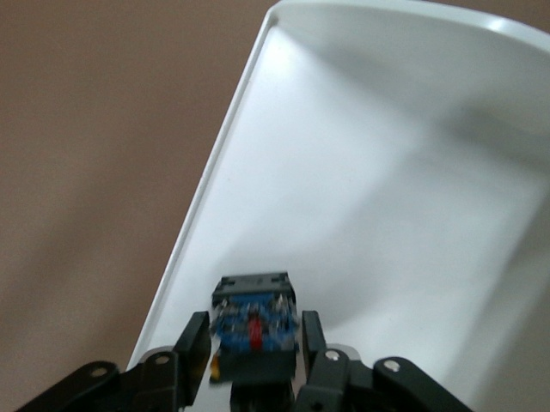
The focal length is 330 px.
Input: What's the depth of the red button seen at (253, 324) in this frame?
Output: around 14.0 cm
Input: How far off is the surface at (408, 30) from whoever took this picture?
Output: around 15.1 cm
Input: what is distance of the drawer seen at (387, 172) to the camera
Output: around 20.2 cm
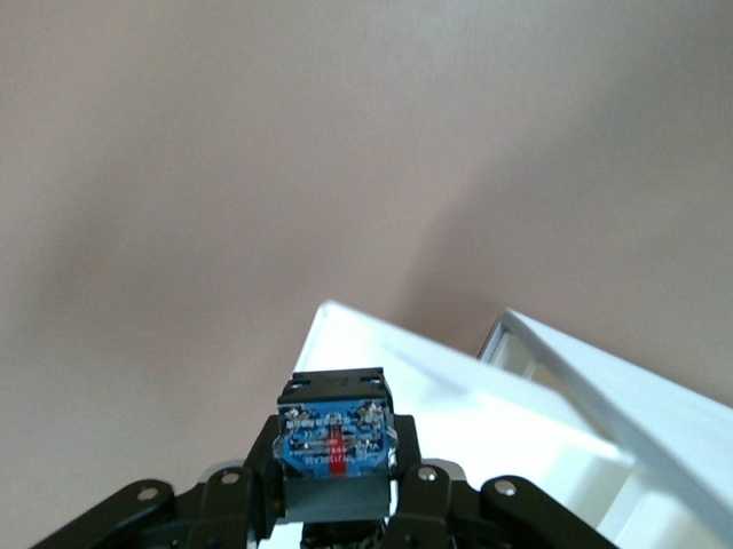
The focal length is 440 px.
Input: What's the depth of the red button seen at (335, 442) in this frame?
Output: around 13.5 cm
Input: How far off is the surface at (178, 153) from whoever took this picture?
Output: around 37.1 cm
Input: what is distance of the surface at (387, 279) to the camera
Output: around 38.3 cm
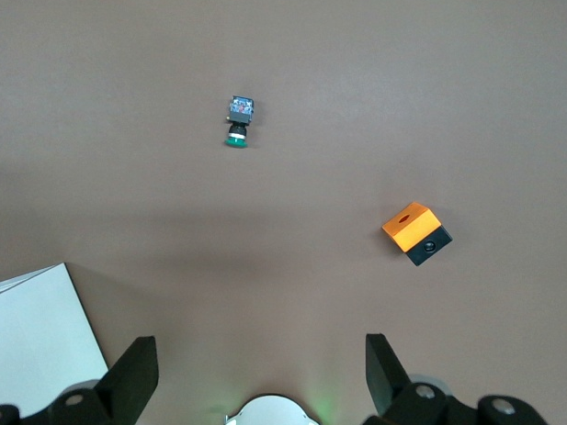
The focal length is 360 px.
Input: What's the depth of the green-capped switch seen at (239, 120) in this frame?
Output: around 58.1 cm
Input: How far off is the orange cube seen at (416, 230) from whoever took this picture?
Output: around 55.7 cm
Input: what is distance of the surface at (403, 89) to the camera
Output: around 58.8 cm
